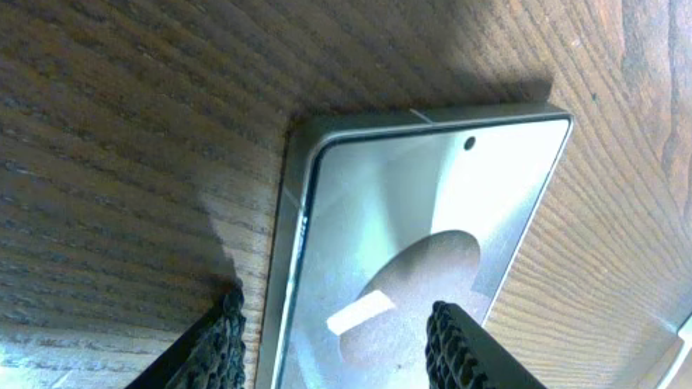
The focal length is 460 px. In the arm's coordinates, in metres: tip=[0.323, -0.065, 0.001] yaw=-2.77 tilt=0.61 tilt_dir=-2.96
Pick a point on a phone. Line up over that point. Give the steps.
Phone: pixel (417, 215)
Going straight down, the gripper lands at: (326, 309)
Error right in the image ≈ 0.023 m
Error up in the image ≈ 0.017 m
Image right, in the arm's axes = (cos(yaw), sin(yaw)) = (cos(-2.77), sin(-2.77)) = (-0.932, -0.363)
Image up, in the arm's axes = (-sin(yaw), cos(yaw)) = (0.363, -0.932)
Move = error right × image right + error up × image up = 0.023 × (-0.932, -0.363) + 0.017 × (0.363, -0.932) = (-0.015, -0.024) m
New position = tip + move = (0.323, -0.065) + (-0.015, -0.024) = (0.308, -0.089) m
Distance to move = √((-0.015)² + (-0.024)²) = 0.028 m
Lined up to begin with (within 0.02 m)? 0.028 ≥ 0.02, so no
